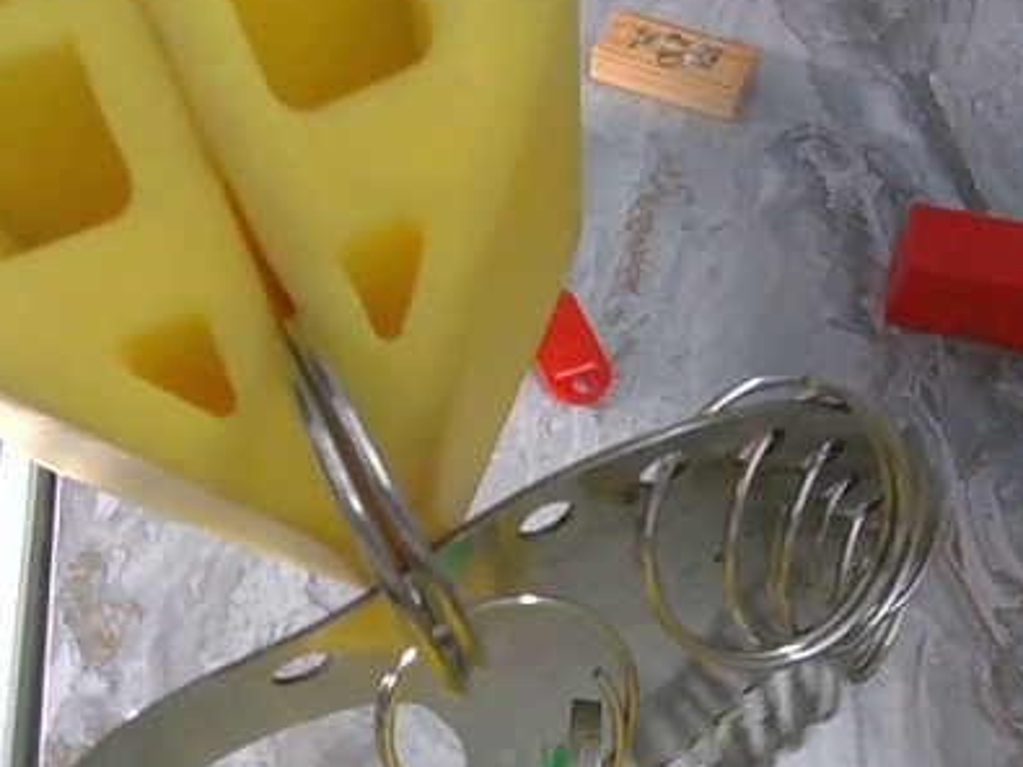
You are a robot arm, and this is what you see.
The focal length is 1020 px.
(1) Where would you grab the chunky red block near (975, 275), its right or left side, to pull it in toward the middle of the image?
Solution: left
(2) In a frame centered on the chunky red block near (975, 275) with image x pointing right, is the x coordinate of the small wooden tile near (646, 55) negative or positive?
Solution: negative
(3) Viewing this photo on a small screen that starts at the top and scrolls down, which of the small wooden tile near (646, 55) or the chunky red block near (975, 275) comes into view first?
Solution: the small wooden tile
